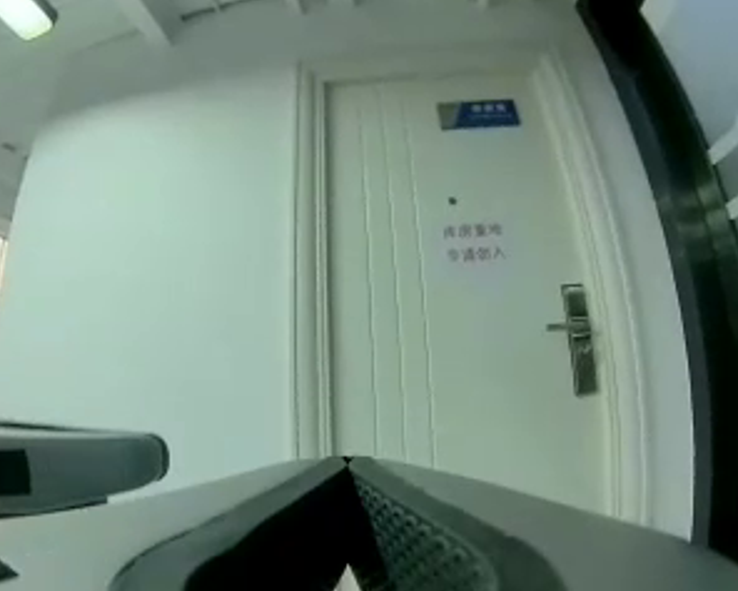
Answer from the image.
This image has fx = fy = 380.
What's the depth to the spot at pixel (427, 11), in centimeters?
132.3 cm.
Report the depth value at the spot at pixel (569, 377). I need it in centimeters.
Around 105.2 cm.
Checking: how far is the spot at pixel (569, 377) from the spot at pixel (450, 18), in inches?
My estimate is 56.0 in.
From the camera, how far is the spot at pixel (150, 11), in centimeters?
Close to 125.2 cm.
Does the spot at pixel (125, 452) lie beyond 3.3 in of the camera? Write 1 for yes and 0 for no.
1
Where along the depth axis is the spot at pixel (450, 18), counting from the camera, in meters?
Approximately 1.306 m.
